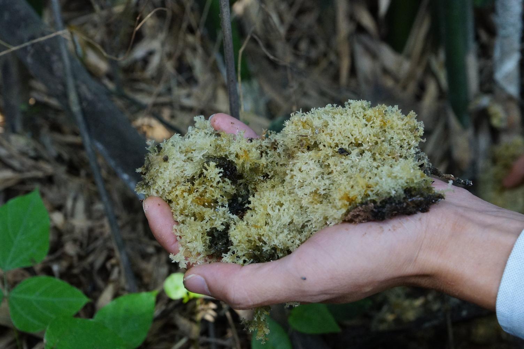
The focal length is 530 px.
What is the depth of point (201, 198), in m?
0.32
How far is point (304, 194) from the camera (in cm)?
31.3
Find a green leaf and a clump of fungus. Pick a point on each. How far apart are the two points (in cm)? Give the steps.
Green leaf: pixel (42, 302), depth ≈ 32.1 cm
Clump of fungus: pixel (287, 180), depth ≈ 32.5 cm
Difference in the image plane ≈ 16.6 cm
Depth difference = 32.5 - 32.1 = 0.4 cm
Distance = √(difference in the image plane² + depth difference²) = √(16.6² + 0.4²) = 16.6 cm
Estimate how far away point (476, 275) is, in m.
0.27
